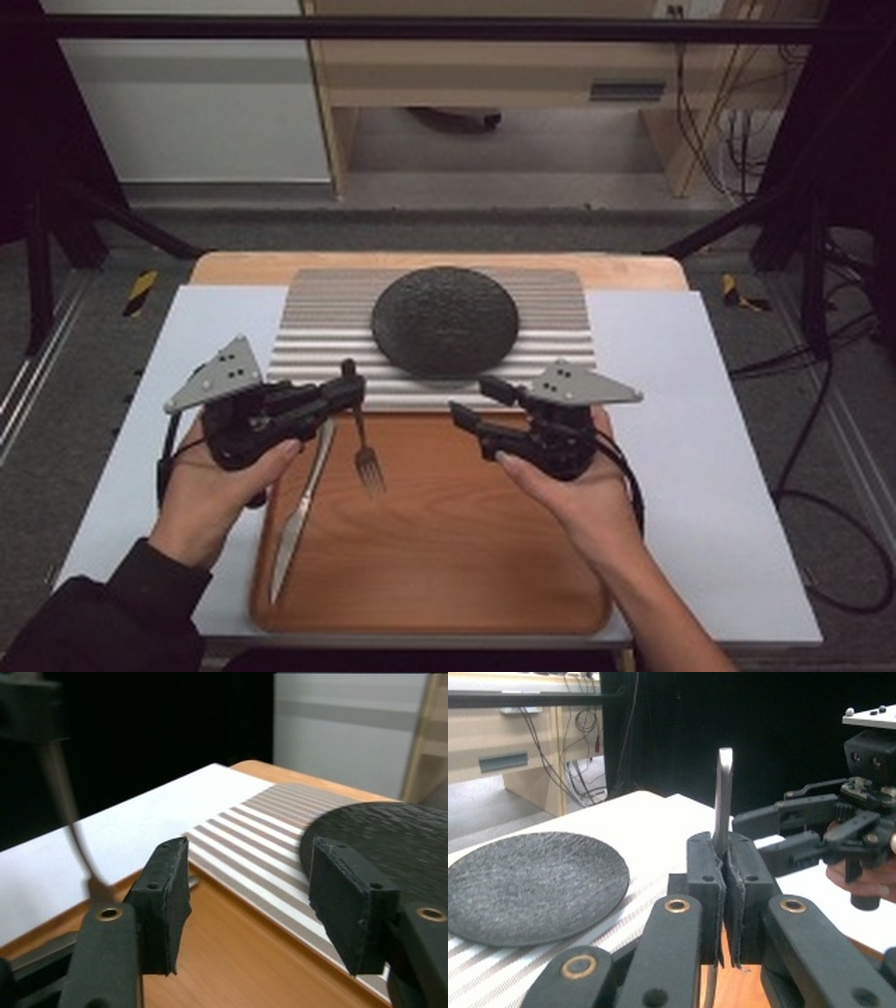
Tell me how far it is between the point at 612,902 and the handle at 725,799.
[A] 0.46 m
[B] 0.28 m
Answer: B
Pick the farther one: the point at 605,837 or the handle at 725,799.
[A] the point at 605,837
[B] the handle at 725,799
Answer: A
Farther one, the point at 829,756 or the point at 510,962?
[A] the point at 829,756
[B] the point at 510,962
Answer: A
